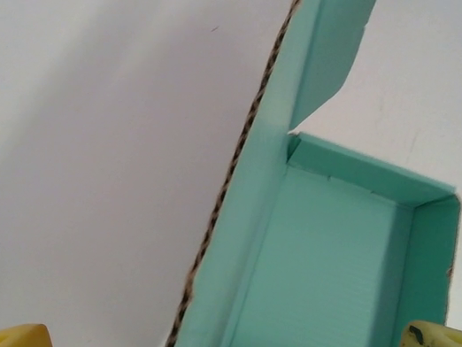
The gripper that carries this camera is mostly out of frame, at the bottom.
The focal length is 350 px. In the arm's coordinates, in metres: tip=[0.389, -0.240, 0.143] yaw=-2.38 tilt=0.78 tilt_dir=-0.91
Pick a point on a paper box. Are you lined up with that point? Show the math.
Paper box: at (327, 250)
Spot straight below the gripper: (206, 332)
Gap right in the image ≈ 0.081 m
Gap up in the image ≈ 0.054 m
Image right, in the arm's axes = (cos(yaw), sin(yaw)) = (cos(-2.38), sin(-2.38)) = (-0.724, -0.690)
Image up, in the arm's axes = (-sin(yaw), cos(yaw)) = (0.690, -0.724)
Move = gap right * image right + gap up * image up = 0.081 * (-0.724, -0.690) + 0.054 * (0.690, -0.724) = (-0.021, -0.095) m
Goal = tip + move = (0.389, -0.240) + (-0.021, -0.095) = (0.368, -0.335) m
Distance to move = sqrt((-0.021)^2 + (-0.095)^2) = 0.097 m
Lined up (within 0.02 m)? 0.097 >= 0.02, so no
